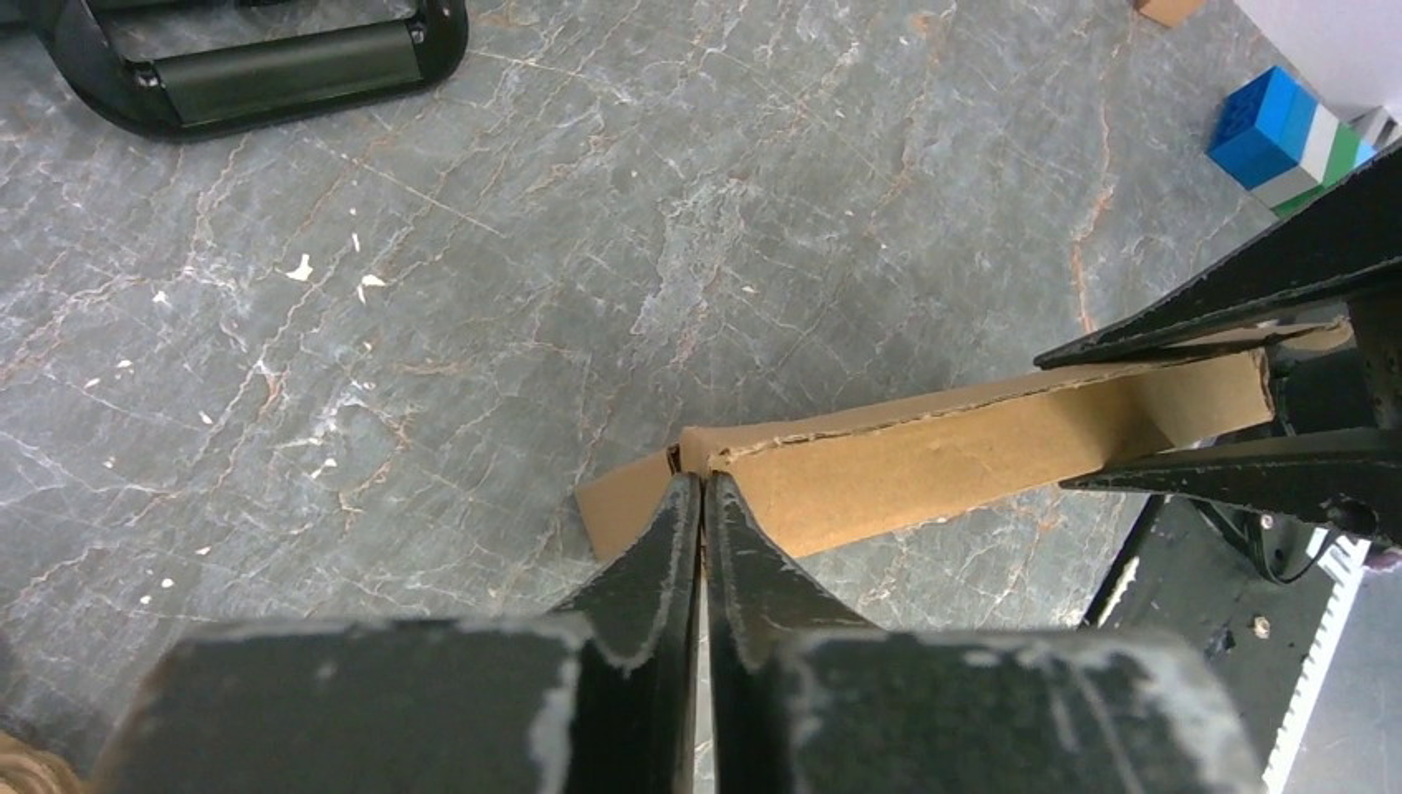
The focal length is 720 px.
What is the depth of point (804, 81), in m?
0.370
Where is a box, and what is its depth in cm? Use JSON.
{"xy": [858, 472], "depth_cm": 16.9}
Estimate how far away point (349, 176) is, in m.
0.285
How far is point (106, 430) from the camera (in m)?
0.239
